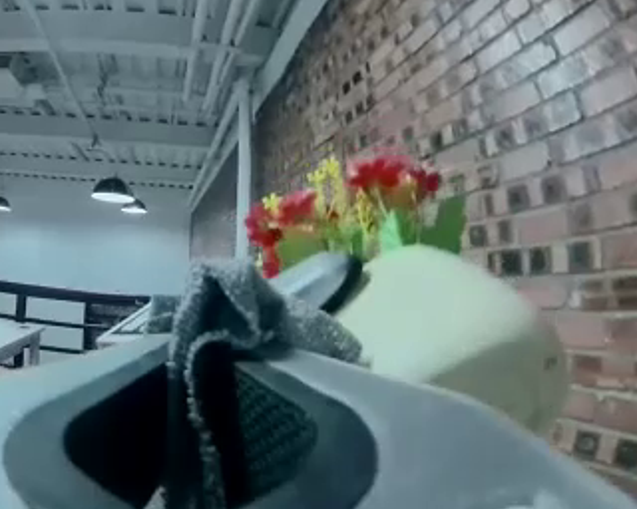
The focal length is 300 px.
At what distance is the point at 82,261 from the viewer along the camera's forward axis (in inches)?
135.25

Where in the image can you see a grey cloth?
(229,342)

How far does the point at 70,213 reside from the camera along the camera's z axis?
3.330 m

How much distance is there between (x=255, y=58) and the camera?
1.821 m

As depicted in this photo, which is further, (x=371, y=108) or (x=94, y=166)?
(x=94, y=166)

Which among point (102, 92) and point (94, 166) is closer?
point (102, 92)

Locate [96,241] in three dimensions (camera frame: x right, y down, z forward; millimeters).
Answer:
(-3137, -60, 3545)

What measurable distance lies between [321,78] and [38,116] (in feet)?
11.606

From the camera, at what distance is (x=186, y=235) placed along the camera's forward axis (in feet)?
14.031

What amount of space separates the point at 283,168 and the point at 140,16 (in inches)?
60.92

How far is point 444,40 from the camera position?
674 mm

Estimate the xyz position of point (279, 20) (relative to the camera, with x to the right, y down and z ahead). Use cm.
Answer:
(-16.5, -171.3, 182.8)

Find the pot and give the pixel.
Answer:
[458,331]

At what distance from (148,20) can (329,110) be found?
1582 millimetres

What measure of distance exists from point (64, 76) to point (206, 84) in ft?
3.943

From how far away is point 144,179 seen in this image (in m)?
3.781

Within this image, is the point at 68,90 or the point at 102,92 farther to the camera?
the point at 102,92

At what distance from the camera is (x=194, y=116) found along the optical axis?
3.127m

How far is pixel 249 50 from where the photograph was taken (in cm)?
176.2
